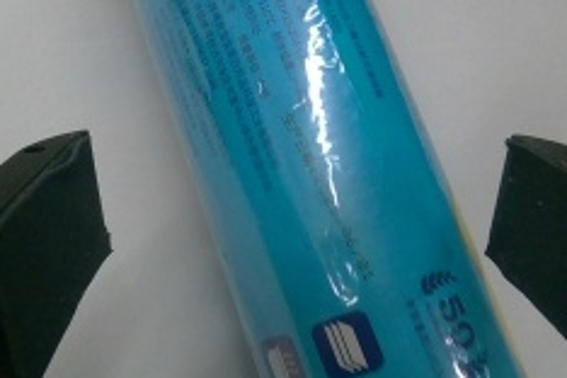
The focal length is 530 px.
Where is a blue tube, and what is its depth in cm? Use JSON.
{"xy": [325, 199], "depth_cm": 10.5}
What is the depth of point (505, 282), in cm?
17.3
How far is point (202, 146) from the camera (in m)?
0.119
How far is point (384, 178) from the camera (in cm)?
10.5
